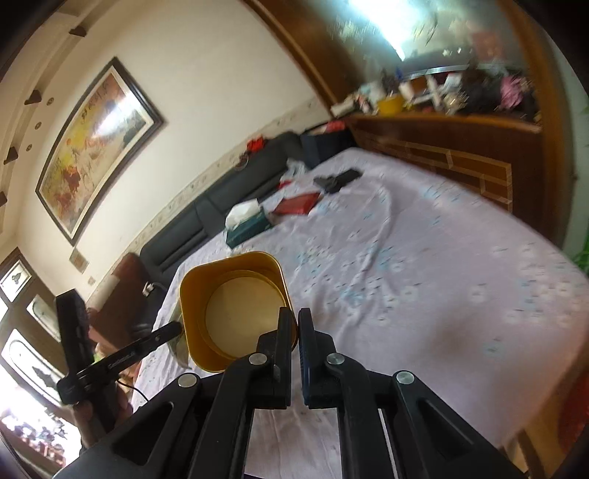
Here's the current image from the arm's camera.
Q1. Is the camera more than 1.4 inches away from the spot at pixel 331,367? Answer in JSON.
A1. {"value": true}

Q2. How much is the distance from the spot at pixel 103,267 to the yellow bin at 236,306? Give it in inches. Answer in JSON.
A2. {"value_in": 114.7}

